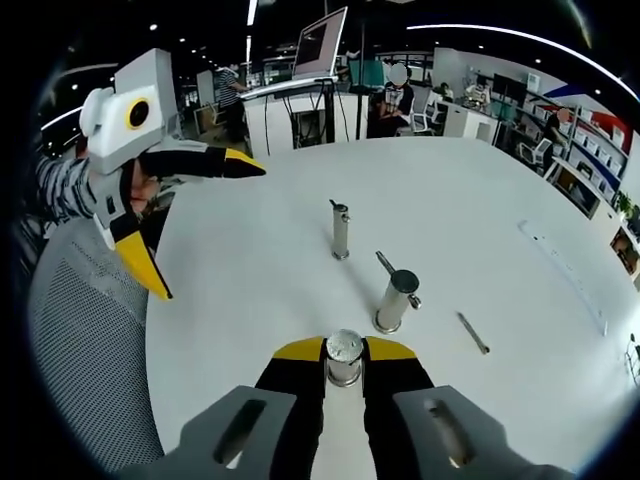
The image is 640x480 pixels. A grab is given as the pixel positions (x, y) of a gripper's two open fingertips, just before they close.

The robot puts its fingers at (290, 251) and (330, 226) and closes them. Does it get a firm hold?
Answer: No

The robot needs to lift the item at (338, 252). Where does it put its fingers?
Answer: [[321, 244], [354, 219]]

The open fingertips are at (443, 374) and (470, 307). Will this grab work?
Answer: No

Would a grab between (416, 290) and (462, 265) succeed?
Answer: No

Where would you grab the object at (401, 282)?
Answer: [[358, 323], [430, 293]]

